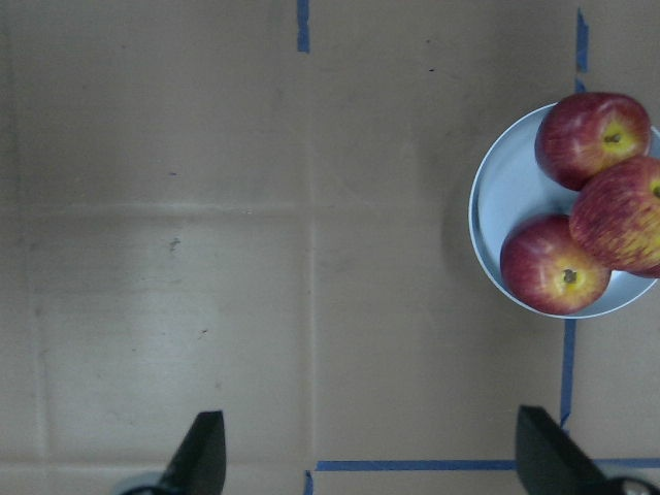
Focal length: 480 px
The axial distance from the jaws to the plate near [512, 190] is 26.1 cm.
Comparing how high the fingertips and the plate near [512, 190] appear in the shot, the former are lower.
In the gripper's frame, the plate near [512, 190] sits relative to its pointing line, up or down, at 8.4 cm up.
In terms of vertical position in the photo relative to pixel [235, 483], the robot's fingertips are further up.
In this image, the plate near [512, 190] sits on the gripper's right.
